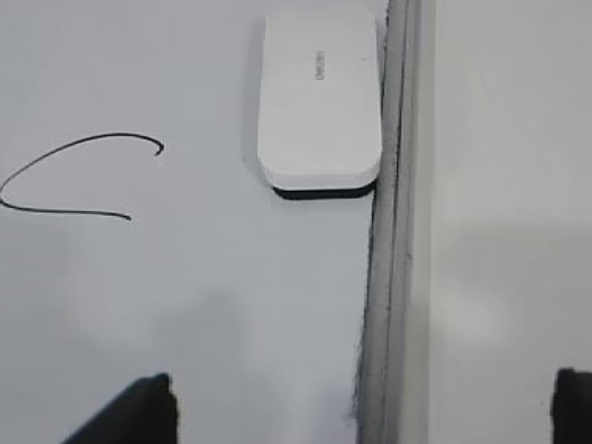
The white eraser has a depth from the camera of 38.1 centimeters.
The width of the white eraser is 6.0 centimeters.
